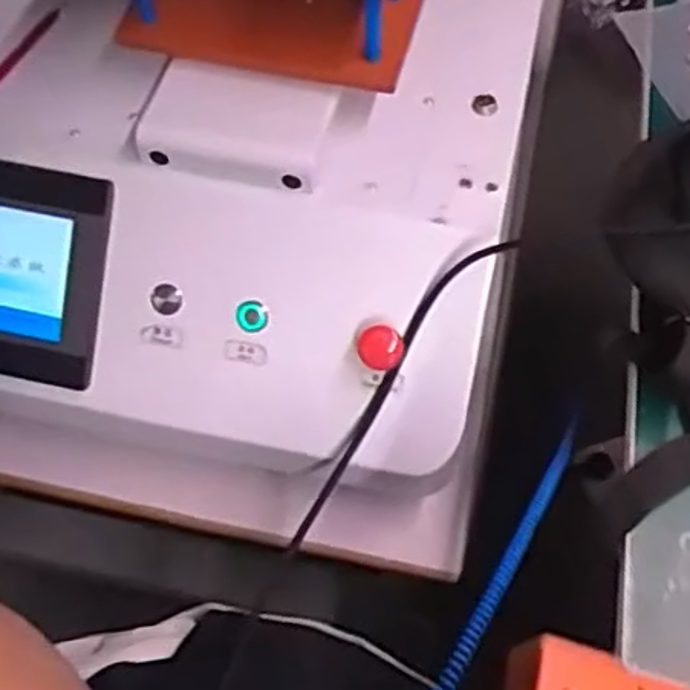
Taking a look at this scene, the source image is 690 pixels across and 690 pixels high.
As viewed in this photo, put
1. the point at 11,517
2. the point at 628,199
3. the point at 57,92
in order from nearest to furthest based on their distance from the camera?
the point at 628,199 → the point at 57,92 → the point at 11,517

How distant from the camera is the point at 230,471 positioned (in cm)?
66.5

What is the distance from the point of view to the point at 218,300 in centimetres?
60.6

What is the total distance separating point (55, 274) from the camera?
0.617m

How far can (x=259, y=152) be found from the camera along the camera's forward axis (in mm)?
573

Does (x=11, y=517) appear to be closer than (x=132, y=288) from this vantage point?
No

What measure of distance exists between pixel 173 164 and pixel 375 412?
8.20 inches

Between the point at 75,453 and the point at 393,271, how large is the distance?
11.00 inches

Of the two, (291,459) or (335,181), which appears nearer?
(335,181)

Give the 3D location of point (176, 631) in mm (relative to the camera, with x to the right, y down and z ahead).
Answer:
(-102, 173, 584)

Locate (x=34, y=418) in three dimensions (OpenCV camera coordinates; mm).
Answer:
(-219, 50, 668)

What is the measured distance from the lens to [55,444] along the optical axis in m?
0.684

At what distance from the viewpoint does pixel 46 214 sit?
0.605 meters

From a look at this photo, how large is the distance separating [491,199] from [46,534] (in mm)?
647

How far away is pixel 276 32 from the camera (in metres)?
0.586

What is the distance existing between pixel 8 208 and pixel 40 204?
2.2 centimetres

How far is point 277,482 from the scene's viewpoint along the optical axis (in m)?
0.662

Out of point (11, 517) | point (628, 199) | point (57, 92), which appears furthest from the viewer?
point (11, 517)

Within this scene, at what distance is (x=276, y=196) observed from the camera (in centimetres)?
58.6

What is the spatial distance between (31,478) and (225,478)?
0.149m

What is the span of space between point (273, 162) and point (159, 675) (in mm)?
311

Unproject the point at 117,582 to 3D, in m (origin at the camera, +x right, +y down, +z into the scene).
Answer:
(-0.237, 0.246, 1.001)

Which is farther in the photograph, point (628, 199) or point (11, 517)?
point (11, 517)
